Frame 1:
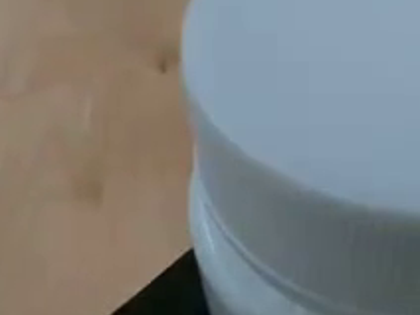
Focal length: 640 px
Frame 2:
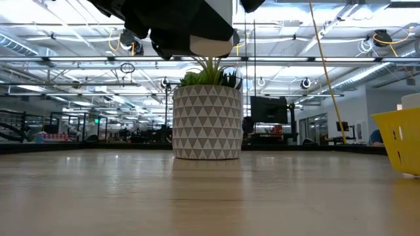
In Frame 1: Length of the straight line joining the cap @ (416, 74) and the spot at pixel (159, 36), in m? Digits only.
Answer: 0.303
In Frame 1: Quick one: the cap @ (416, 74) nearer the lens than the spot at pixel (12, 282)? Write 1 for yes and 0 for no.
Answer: 1
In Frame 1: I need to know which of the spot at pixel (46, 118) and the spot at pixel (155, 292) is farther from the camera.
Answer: spot at pixel (46, 118)
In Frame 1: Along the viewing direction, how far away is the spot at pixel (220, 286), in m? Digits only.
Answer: 0.062
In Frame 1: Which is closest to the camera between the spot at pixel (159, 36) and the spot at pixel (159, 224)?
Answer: spot at pixel (159, 224)
